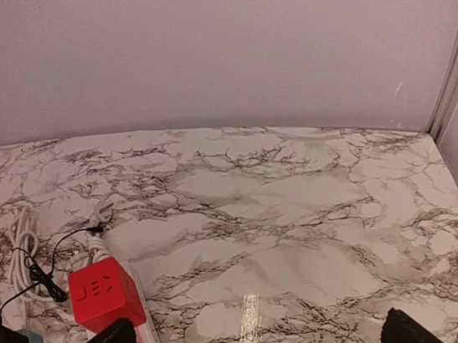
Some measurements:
Prompt: Must the red cube plug seen at [104, 293] go left or right to be in the horizontal centre of the picture?
Response: Right

Prompt: If the gripper moves 0.06 m straight forward, do its fingertips overshoot the position level with the red cube plug seen at [104, 293]? Yes or no?
Response: No

